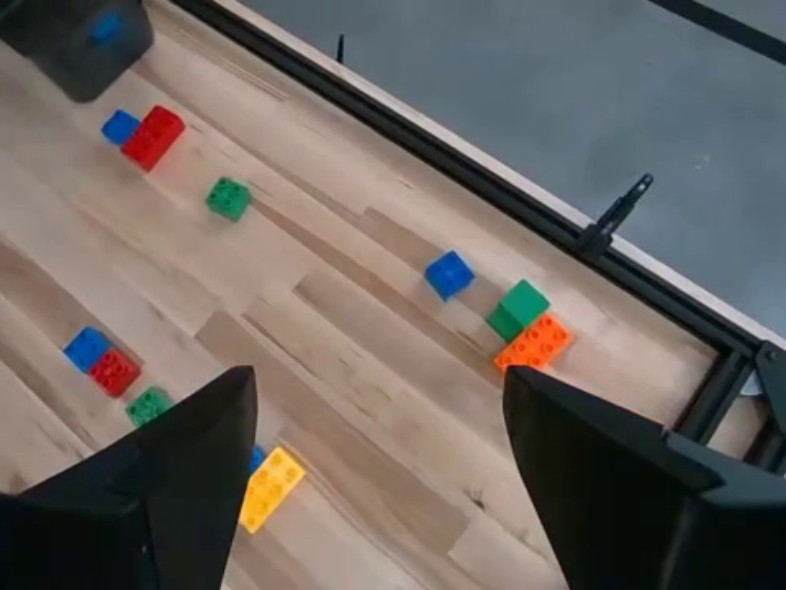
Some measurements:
Prompt: Based on this photo, does the blue block at (90,343) appear right of the end effector? (yes/no)
Response: No.

Prompt: Toward which side of the image, left or right, must the green cube brick at (230,199) move to be horizontally centred?
Response: right

Prompt: Picture-wise, does getting the blue block at (90,343) to the green cube brick at (230,199) require moving it down or up?
Response: up

